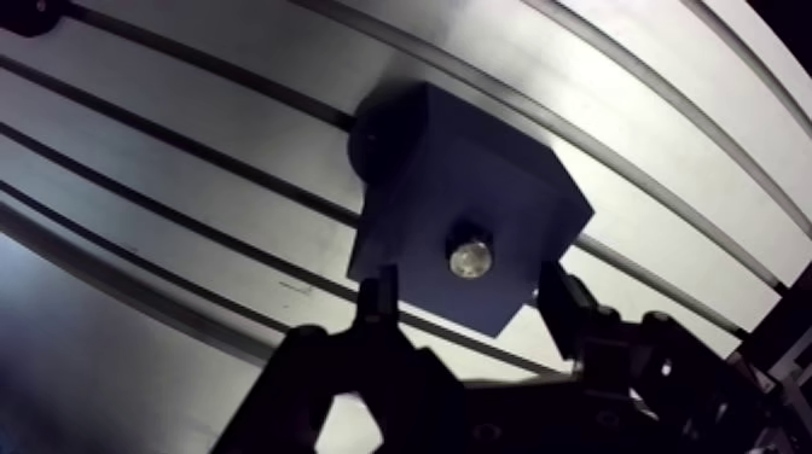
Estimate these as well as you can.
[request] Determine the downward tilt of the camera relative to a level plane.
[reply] 60°
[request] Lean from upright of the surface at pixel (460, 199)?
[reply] 86°
